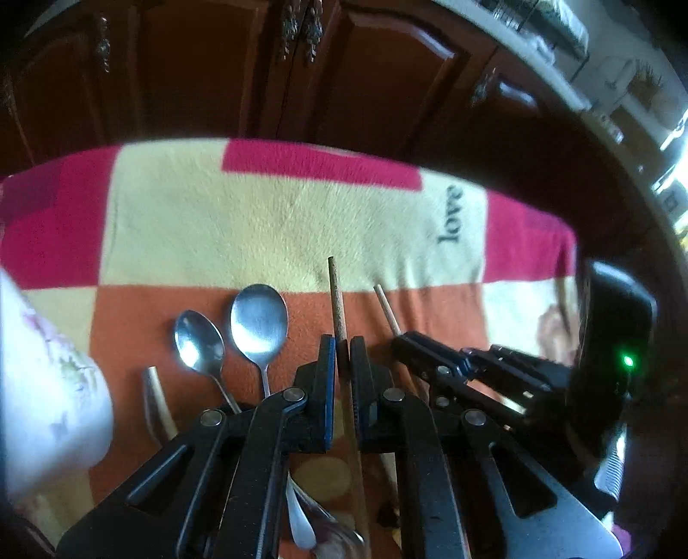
Q1. So how far away from us is the point at (331,252) in this picture? A rough figure will do. Reply in plain English.
A1. The point at (331,252) sits 0.20 meters from the camera.

Q2. how far the point at (329,145) from the point at (322,296)
A rough figure will do. Reply in plain English.
A2. Between the point at (329,145) and the point at (322,296), the distance is 0.53 meters.

Q3. From this vantage point, how far off is the point at (233,298)? A rough figure will do. Reply in plain English.
A3. The point at (233,298) lies at roughly 0.17 meters from the camera.

Q4. Is it the point at (322,296) or the point at (329,145) that's farther from the camera? Reply in plain English.
A4. Comparing how far the point at (322,296) and the point at (329,145) are from the camera, the farther is the point at (329,145).

Q5. The point at (131,224) or the point at (439,78), farther from camera? Reply in plain English.
A5. Between the point at (131,224) and the point at (439,78), the one lying at greater depth is the point at (439,78).

Q6. Quick one: depth of the point at (216,79)? A rough figure will do. Reply in plain English.
A6. In this image, the depth of the point at (216,79) is roughly 0.38 meters.

Q7. How far does the point at (331,252) sit from the point at (439,78)? A rough figure will do. Reply in plain English.
A7. A string stretched from the point at (439,78) to the point at (331,252) would measure 0.54 meters.

